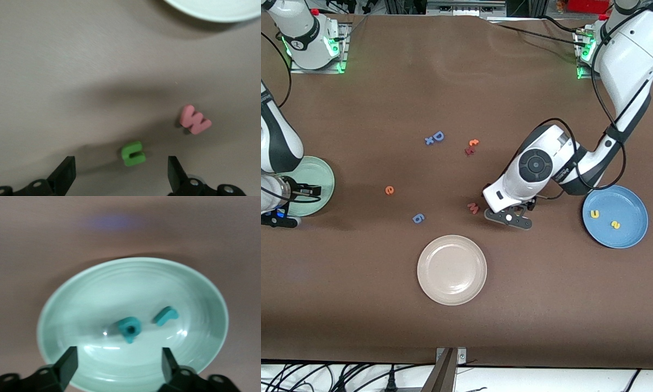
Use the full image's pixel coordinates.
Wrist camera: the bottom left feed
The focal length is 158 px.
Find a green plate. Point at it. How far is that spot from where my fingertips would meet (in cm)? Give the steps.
Where the fingertips would meet: at (121, 352), depth ≈ 16.4 cm
Green plate: at (82, 298), depth ≈ 16.1 cm
Forward = object depth - fingertip depth = 16.1 - 16.4 = -0.3 cm
Right of the fingertips ≈ -3.9 cm
Down from the fingertips ≈ -5.6 cm
Total distance = sqrt(forward^2 + right^2 + down^2) = sqrt((-0.3)^2 + (-3.9)^2 + (-5.6)^2) = 6.8 cm
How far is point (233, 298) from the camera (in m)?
0.182
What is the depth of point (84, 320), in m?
0.176
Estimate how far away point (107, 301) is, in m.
0.166
